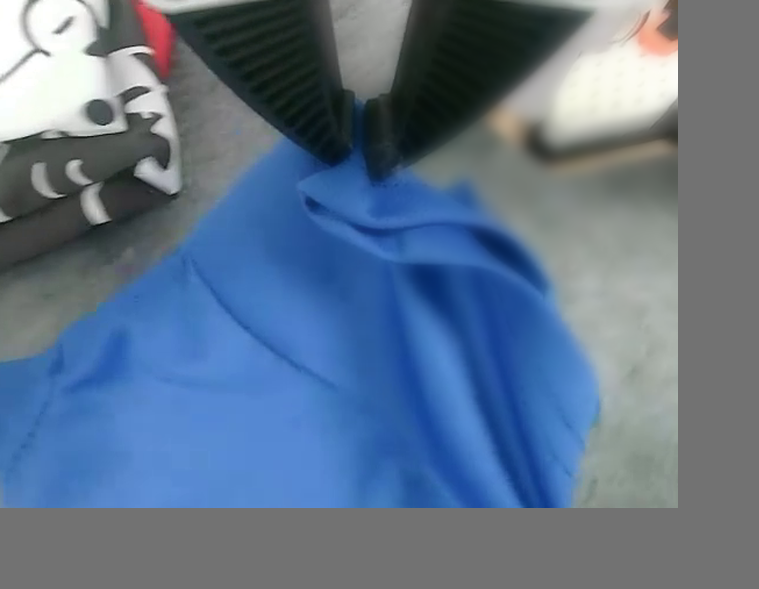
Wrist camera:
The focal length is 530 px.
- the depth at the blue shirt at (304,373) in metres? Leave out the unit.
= 0.193
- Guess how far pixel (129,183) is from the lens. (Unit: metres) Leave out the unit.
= 0.210
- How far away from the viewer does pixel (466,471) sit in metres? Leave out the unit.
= 0.169
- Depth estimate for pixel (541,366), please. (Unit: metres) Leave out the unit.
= 0.168
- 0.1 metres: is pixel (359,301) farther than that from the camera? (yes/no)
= yes
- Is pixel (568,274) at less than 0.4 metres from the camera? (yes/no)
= yes
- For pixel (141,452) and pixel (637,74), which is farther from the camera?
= pixel (637,74)
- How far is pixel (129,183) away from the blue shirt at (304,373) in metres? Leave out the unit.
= 0.102
